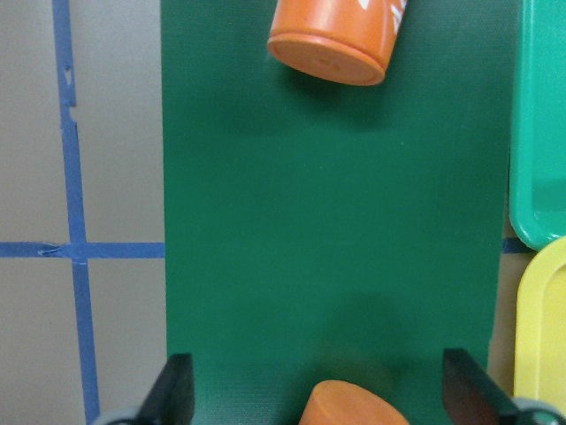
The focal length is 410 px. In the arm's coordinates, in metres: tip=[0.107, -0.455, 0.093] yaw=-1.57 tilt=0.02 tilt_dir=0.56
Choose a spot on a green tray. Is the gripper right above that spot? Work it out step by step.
Green tray: pixel (537, 197)
Where the gripper would land: (312, 337)
Error right in the image: about 0.139 m
Error up in the image: about 0.059 m
Image right, in the arm's axes = (cos(yaw), sin(yaw)) = (cos(-1.57), sin(-1.57)) = (0.001, -1.000)
Image up, in the arm's axes = (-sin(yaw), cos(yaw)) = (1.000, 0.001)
Move = error right * image right + error up * image up = 0.139 * (0.001, -1.000) + 0.059 * (1.000, 0.001) = (0.059, -0.139) m
Goal = tip + move = (0.107, -0.455) + (0.059, -0.139) = (0.166, -0.594) m
Distance to move = sqrt(0.059^2 + (-0.139)^2) = 0.151 m
Lined up (within 0.02 m)? 0.151 >= 0.02, so no
